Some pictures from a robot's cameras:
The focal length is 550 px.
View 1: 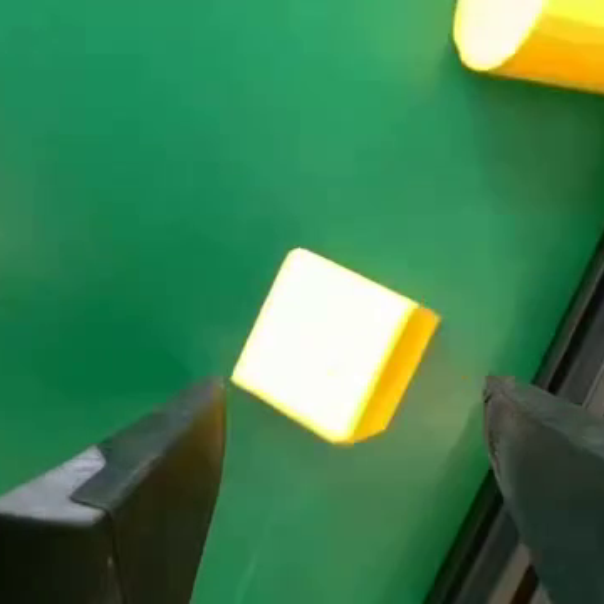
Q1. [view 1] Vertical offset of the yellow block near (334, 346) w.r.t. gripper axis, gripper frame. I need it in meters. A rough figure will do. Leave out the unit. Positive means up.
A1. +0.01

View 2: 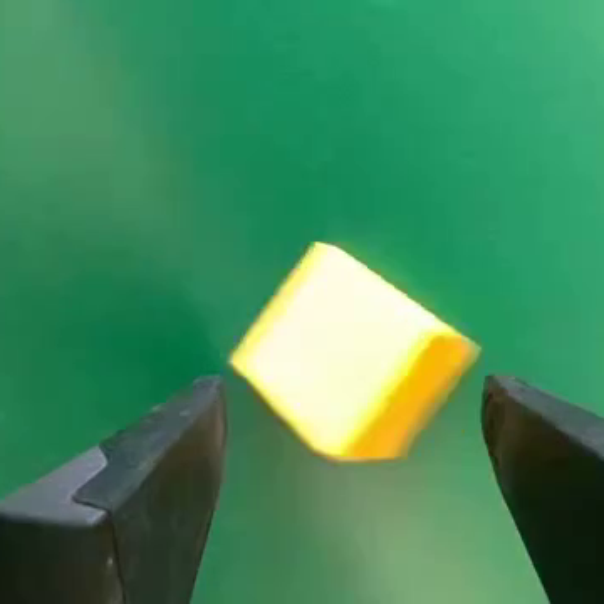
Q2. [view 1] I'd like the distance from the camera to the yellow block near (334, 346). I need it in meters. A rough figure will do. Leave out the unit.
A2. 0.11

